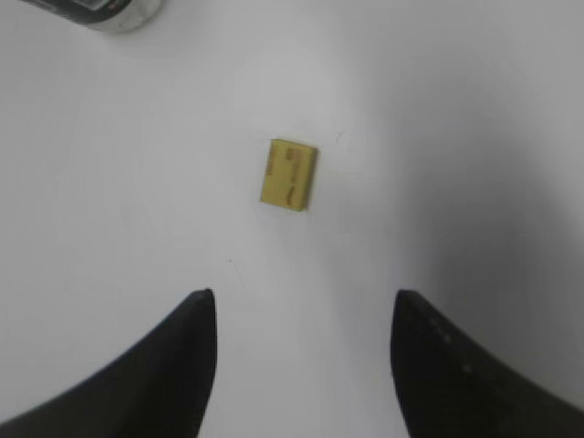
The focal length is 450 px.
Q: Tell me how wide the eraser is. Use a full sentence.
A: To fit around the eraser, the fingers should spread 0.023 metres.
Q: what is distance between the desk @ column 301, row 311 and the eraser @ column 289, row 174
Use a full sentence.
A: The distance of the desk from the eraser is about 0.071 metres.
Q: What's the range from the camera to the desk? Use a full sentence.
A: Looking through the camera, the desk is about 0.230 metres away.
